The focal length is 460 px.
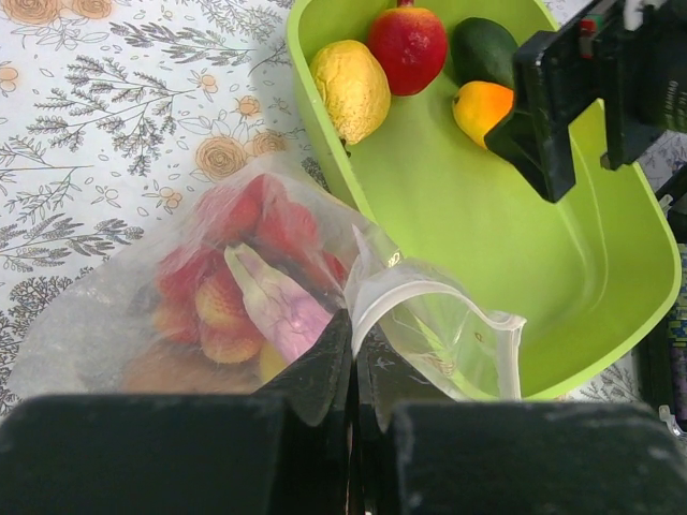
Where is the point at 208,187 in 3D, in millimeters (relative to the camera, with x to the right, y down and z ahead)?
(-104, -54, 361)

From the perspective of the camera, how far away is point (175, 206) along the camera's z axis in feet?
1.144

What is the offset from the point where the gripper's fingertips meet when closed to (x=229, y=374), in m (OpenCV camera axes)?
(-0.070, 0.048, 0.122)

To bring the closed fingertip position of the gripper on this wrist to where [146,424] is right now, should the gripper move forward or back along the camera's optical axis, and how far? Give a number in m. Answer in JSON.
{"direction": "back", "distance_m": 0.116}

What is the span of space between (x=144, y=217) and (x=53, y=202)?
2.30 inches

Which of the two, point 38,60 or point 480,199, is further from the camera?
point 480,199

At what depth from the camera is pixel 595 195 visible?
0.446 m

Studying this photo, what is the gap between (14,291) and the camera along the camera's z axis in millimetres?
301

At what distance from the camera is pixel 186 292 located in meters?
0.288

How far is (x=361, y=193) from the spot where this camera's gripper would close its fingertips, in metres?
0.172

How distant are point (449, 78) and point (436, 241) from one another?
0.592 ft

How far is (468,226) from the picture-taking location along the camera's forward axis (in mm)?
428

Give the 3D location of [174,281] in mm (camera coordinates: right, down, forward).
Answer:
(-106, 15, 293)

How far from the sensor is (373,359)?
10.0 cm

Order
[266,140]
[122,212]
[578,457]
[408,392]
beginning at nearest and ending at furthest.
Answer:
1. [578,457]
2. [408,392]
3. [122,212]
4. [266,140]

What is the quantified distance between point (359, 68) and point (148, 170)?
6.94 inches

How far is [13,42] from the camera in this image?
13.62 inches

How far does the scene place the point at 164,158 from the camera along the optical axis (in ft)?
1.170

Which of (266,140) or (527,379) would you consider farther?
(266,140)

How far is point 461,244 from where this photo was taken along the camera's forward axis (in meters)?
0.420

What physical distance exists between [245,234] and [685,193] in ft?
1.465

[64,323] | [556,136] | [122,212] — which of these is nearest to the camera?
[556,136]

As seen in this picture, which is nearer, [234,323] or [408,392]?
[408,392]

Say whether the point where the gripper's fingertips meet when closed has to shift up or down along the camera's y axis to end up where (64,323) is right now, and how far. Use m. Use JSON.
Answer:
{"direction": "down", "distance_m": 0.021}

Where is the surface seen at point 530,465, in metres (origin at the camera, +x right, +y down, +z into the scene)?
(0.013, 0.014, 0.030)

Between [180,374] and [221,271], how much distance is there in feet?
0.217

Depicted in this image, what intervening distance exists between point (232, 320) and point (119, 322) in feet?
0.266
